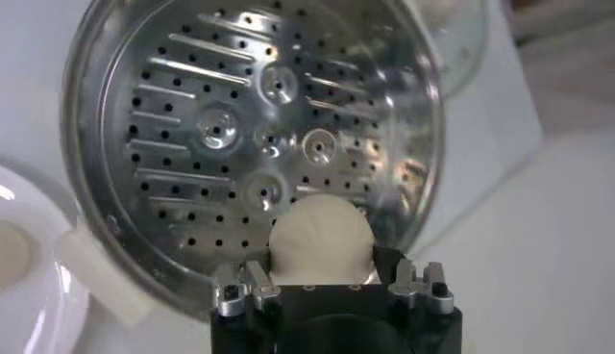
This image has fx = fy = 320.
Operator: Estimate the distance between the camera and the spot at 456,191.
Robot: 57.9 centimetres.
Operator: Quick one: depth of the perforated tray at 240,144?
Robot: 29.4 centimetres.
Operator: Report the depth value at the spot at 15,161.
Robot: 34.9 centimetres.
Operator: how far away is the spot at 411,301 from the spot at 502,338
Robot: 30.6 centimetres.
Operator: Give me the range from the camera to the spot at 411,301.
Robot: 14.9 centimetres.
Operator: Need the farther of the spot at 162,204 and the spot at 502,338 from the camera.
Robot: The spot at 502,338.
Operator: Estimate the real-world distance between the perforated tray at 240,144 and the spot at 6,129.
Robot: 27.3 centimetres.
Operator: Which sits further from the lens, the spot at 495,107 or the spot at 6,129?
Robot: The spot at 495,107.
